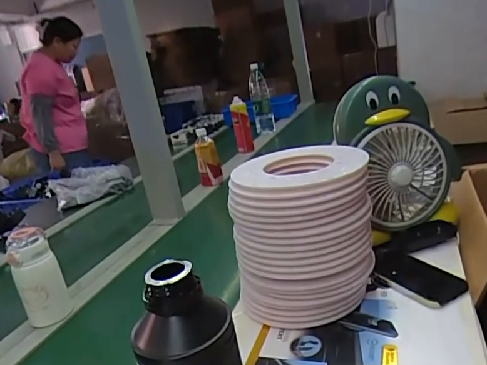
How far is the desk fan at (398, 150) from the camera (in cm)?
78.4
